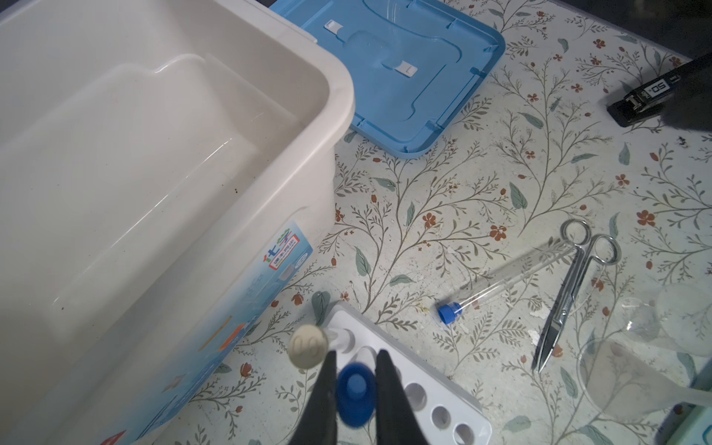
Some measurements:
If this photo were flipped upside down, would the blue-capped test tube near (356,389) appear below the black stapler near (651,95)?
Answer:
no
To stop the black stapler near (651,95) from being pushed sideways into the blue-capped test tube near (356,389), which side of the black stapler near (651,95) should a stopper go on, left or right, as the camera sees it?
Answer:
left
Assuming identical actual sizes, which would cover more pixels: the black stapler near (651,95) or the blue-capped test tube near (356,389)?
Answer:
the blue-capped test tube
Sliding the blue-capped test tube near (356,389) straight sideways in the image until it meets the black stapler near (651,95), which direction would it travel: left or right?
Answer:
right
